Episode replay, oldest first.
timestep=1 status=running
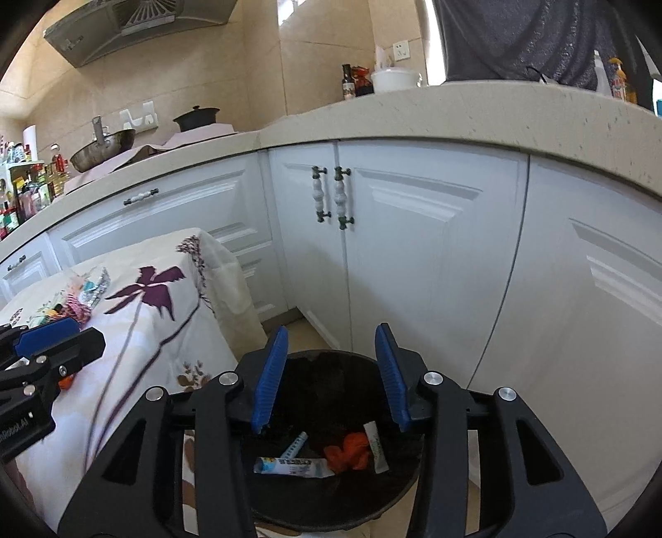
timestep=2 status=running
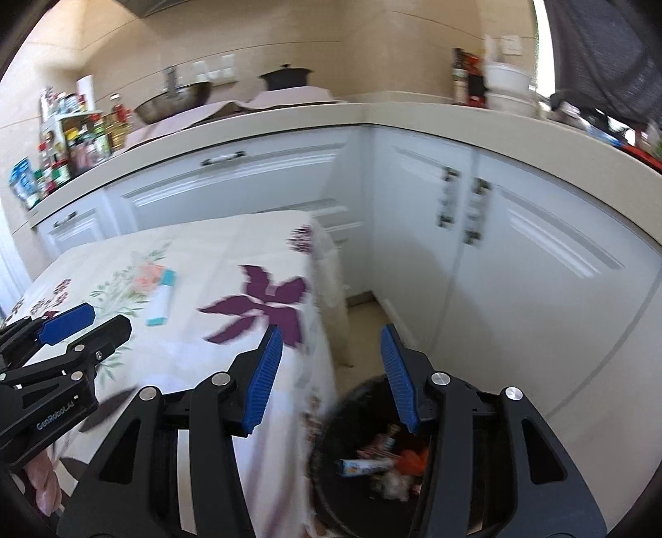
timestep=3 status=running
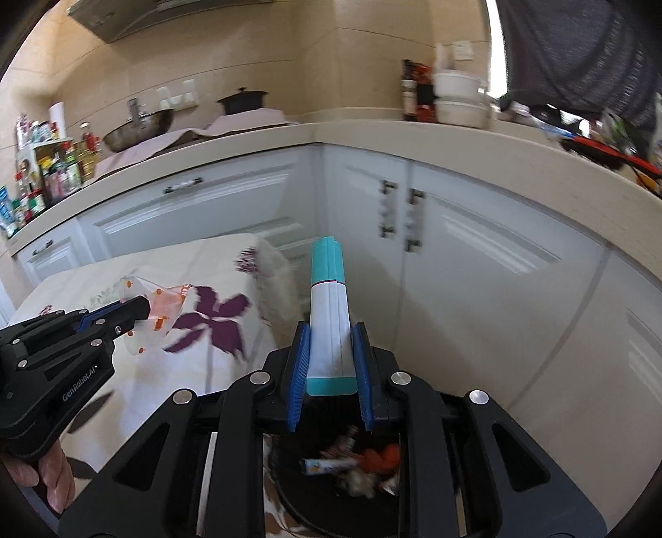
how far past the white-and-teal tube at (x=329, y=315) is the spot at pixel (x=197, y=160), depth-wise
44.2 centimeters
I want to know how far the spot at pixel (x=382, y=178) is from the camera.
48.7 centimeters
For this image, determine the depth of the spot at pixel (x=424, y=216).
41.4 centimeters
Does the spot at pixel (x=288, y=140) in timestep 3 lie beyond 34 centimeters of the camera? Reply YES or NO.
YES
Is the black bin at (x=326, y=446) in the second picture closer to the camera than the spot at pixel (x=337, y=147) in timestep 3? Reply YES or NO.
YES
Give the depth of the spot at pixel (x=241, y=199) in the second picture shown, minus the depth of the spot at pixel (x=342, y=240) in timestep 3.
-12.6 centimeters
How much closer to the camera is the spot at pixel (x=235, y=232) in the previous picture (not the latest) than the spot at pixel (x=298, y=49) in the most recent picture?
50.6 centimeters
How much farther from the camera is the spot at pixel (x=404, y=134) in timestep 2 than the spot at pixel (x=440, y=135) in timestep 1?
29.2 centimeters
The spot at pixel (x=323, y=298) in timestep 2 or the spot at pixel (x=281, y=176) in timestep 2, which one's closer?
The spot at pixel (x=323, y=298) in timestep 2
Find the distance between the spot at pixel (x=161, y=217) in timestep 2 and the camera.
60.4 centimeters
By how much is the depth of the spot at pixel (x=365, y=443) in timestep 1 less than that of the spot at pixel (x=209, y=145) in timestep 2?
21.3 centimeters
